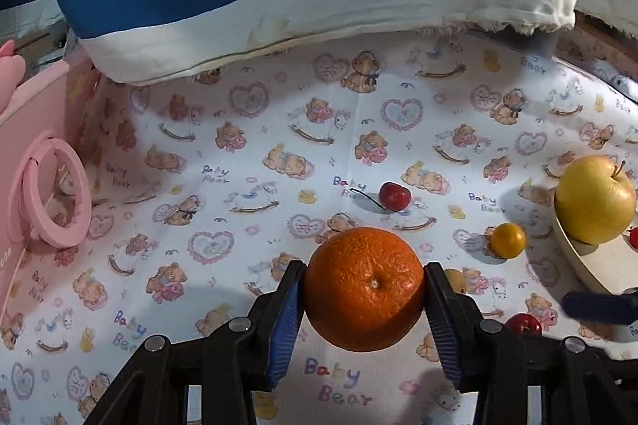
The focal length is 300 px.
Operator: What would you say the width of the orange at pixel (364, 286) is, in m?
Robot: 0.044 m
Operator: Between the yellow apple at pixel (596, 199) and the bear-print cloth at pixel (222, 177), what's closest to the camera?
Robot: the yellow apple
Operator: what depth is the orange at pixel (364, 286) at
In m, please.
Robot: 0.098 m
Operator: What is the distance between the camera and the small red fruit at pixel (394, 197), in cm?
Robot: 23.7 cm
